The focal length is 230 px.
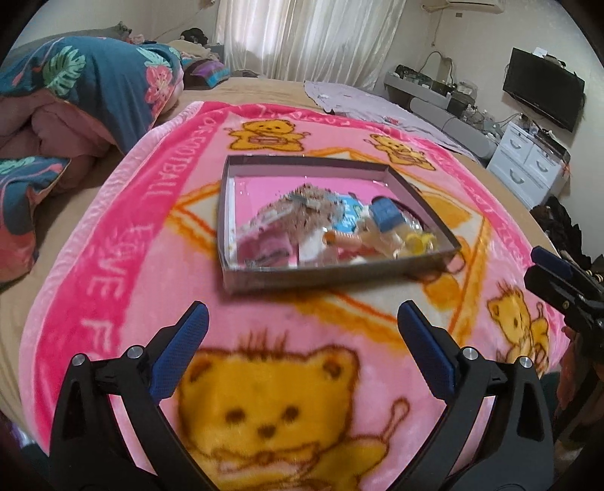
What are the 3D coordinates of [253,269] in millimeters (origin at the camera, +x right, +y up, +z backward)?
(-40, -23, -189)

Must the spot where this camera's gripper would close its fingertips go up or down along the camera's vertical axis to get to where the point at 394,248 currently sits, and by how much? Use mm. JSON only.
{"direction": "up", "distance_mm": 25}

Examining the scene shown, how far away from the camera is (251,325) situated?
0.191m

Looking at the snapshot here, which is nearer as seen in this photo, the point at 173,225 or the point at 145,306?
the point at 145,306

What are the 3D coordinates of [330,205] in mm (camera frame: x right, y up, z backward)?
(34, 41, -266)

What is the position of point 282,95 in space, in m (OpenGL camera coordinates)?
(-0.084, 0.673, -0.930)

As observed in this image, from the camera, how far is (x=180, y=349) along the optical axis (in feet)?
0.254

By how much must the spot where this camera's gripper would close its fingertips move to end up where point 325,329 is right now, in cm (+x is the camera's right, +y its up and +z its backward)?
(2.2, -4.5, -6.8)

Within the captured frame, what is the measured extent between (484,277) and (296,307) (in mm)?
307

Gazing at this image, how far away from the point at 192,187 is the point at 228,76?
1.368 metres

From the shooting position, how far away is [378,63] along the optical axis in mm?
2140

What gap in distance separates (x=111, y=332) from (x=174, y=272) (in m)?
0.096

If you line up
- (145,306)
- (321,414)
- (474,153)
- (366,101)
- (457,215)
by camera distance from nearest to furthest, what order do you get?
(321,414) → (145,306) → (457,215) → (366,101) → (474,153)

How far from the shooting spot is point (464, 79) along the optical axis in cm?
154.5

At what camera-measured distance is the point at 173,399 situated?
0.129 meters

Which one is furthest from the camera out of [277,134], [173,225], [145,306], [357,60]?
[357,60]

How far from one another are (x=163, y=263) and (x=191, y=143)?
0.323 metres

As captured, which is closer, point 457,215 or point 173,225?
point 173,225

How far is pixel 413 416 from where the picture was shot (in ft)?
0.456

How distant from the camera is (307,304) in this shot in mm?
216

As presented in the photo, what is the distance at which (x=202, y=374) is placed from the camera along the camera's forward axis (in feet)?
0.490

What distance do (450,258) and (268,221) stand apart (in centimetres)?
24.8

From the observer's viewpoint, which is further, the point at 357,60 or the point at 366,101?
the point at 357,60

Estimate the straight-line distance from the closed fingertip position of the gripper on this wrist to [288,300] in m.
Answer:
0.089

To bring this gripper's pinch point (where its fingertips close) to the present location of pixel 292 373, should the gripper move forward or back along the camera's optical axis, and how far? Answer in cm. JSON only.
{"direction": "forward", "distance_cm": 3.4}

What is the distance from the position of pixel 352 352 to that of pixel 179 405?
151 millimetres

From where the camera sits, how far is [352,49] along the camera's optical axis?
6.541ft
